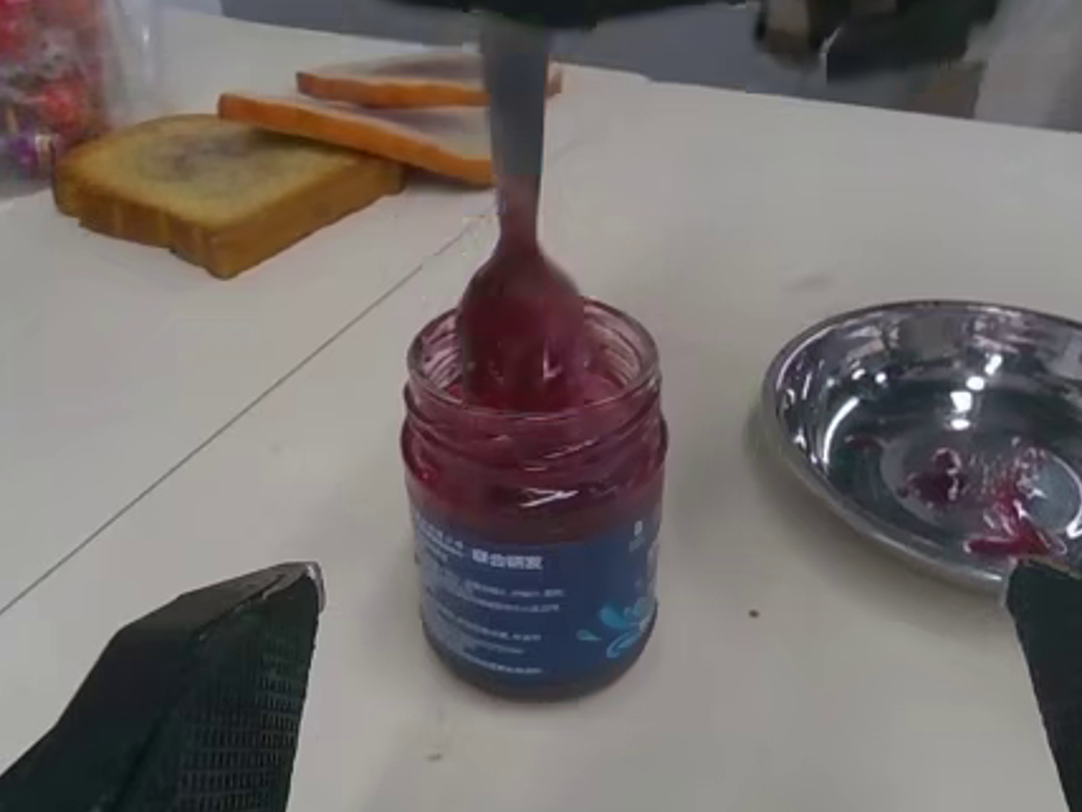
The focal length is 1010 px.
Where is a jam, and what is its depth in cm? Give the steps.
Position in the image: (529, 474)
Edges: (407, 488), (659, 503)
Size in pixels = √((659 − 407)² + (503 − 488)²) = 252 px
Real size ≈ 5.2 cm
Distance from the camera = focal length × real size ÷ size in pixels = 1010 × 5.2 ÷ 252 = 20.8 cm
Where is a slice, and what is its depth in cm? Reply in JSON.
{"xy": [206, 188], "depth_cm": 43.6}
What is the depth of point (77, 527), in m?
0.283
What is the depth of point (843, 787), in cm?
21.8
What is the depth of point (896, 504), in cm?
28.8
